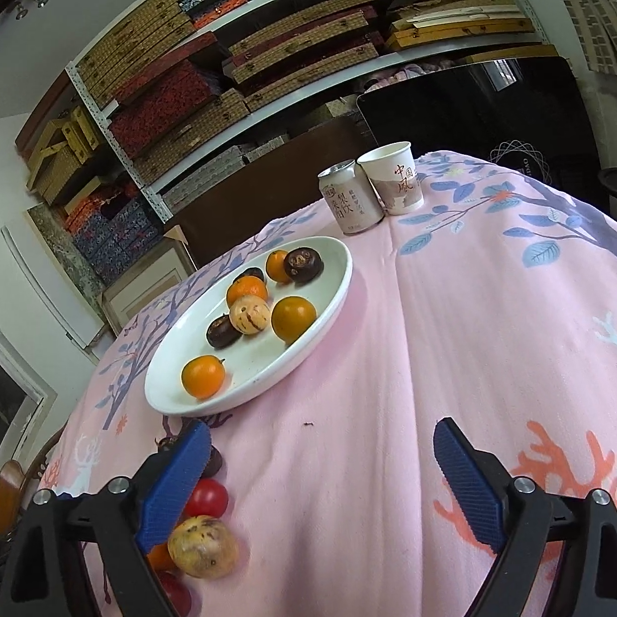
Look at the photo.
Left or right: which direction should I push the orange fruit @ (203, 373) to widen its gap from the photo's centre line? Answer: left
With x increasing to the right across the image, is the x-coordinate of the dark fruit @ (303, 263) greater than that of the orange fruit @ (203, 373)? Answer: yes
